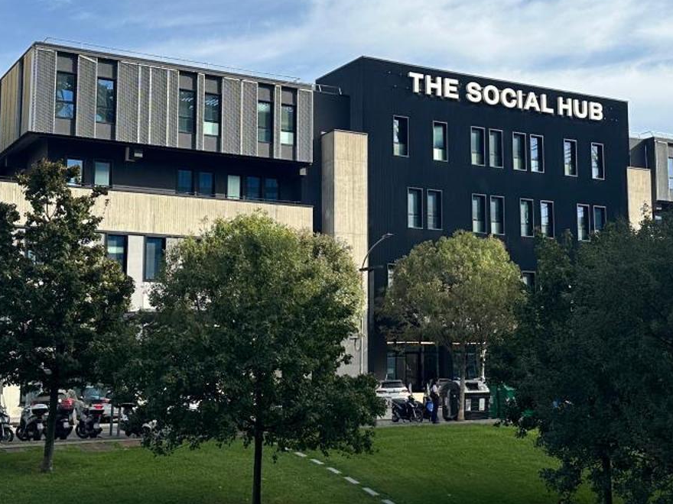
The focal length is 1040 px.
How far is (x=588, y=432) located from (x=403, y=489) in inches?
354

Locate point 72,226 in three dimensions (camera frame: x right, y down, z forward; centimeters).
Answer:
(-720, -72, 2896)

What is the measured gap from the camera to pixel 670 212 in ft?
67.6

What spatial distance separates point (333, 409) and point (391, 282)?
3408cm

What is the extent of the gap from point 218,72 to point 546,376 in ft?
137

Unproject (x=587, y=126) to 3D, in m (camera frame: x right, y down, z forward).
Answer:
(17.63, -8.82, 71.50)

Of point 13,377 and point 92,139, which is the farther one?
point 92,139

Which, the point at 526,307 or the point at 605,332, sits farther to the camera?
the point at 526,307

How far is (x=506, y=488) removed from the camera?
2946 centimetres

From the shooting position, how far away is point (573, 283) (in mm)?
23413

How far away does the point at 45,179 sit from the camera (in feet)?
95.4

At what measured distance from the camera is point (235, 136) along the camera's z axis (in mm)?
60038

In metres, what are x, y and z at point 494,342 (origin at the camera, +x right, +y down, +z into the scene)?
(4.34, 2.47, 28.31)

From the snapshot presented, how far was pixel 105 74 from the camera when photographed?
5711 centimetres

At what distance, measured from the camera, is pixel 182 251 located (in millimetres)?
47727

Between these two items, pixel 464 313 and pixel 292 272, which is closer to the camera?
pixel 292 272

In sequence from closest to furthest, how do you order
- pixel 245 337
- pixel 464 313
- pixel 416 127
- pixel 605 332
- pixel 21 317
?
pixel 605 332
pixel 245 337
pixel 21 317
pixel 464 313
pixel 416 127

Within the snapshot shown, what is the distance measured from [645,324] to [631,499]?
10.9ft

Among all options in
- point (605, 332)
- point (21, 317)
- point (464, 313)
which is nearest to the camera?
point (605, 332)

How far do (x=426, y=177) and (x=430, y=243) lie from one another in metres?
8.81

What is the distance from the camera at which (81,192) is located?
5262 centimetres

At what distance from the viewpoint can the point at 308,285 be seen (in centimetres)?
2682

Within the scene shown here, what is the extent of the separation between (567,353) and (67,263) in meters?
14.0
